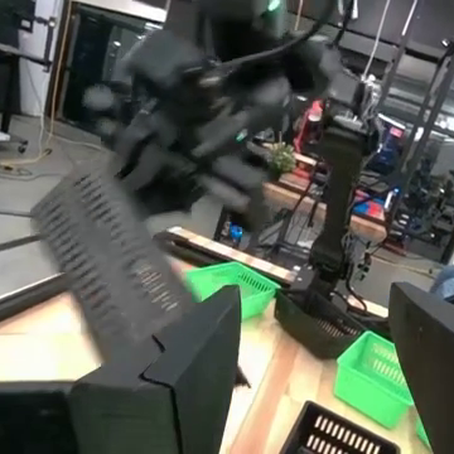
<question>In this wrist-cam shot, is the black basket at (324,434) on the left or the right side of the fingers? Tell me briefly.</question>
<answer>The black basket at (324,434) is positioned to the gripper's right.</answer>
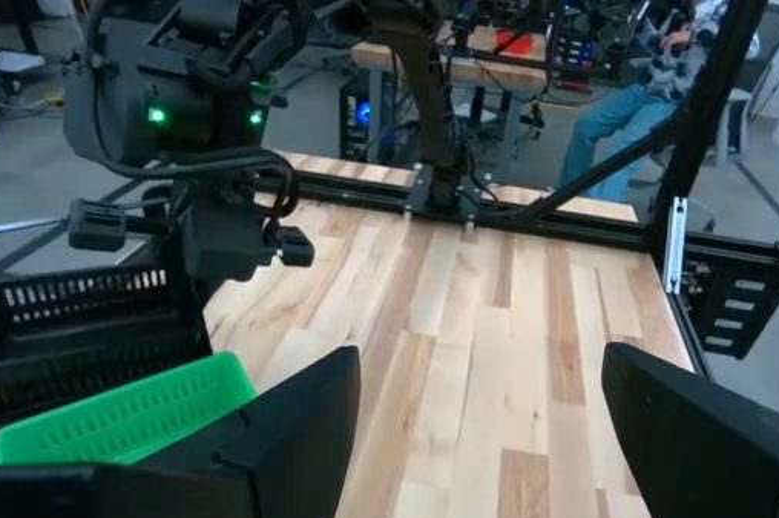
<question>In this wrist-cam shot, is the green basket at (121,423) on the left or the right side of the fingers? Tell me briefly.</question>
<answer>The green basket at (121,423) is positioned to the gripper's left.</answer>
